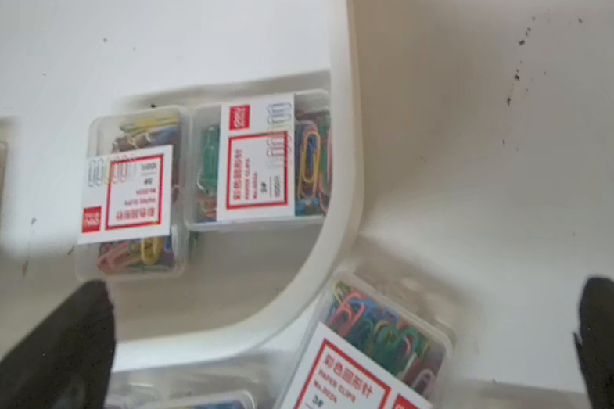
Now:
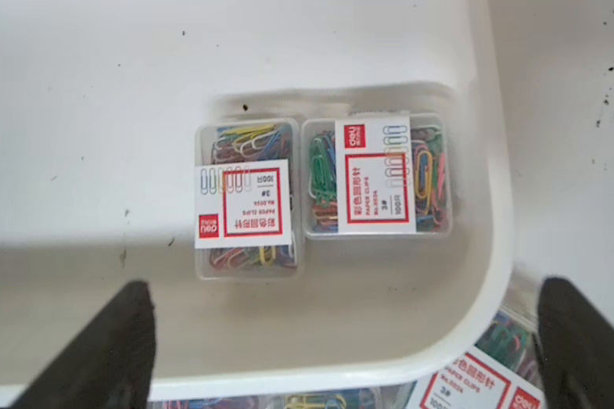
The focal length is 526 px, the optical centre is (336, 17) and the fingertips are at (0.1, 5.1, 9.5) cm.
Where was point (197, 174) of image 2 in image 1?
[87, 166]
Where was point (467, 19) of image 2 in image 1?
out of view
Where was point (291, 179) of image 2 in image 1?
[176, 167]
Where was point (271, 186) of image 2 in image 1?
[154, 173]
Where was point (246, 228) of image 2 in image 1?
[127, 219]
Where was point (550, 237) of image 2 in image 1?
[457, 227]
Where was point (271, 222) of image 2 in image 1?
[151, 211]
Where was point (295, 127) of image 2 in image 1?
[184, 114]
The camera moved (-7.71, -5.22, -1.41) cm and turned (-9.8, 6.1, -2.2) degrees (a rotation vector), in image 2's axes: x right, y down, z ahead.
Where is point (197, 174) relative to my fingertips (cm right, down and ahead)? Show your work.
Same point in image 1: (87, 166)
Lens distortion: small
Without the rotation = (87, 166) rotated by (9.8, -6.1, 2.2) degrees = (20, 67)
Parallax in x = 20 - 197 = -177 px
Pixels from centre = 20 - 336 = -316 px
Depth = (focal length · move right - pixels from centre · move ahead) / parallax = (526 · (-7.71) - (-316) · (-1.41)) / (-177) = (-4055.46 - 445.56) / (-177) = -4501.02 / (-177) = 25.4 cm
Right of the camera ≈ -6.7 cm
Down from the camera ≈ 7.1 cm
From the fingertips = (right, down, depth) - fingertips = (-6.7, 7.1, 25.4) - (0.1, 5.1, 9.5) = (-6.8, 2.0, 15.9) cm
Between the fingers? no
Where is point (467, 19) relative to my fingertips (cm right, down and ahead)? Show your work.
Same point in image 1: out of view, so can't triangulate
Estimated depth ≈ 21.1 cm
Right of the camera = (x - centre x) · depth / focal length = (467 - 336) · 21.1 / 526 = 5.3 cm
Down from the camera = (y - centre y) · depth / focal length = (19 - 17) · 21.1 / 526 = 0.1 cm
From the fingertips = (right, down, depth) - fingertips = (5.3, 0.1, 21.1) - (0.1, 5.1, 9.5) = (5.2, -5.0, 11.6) cm
Between the fingers? no
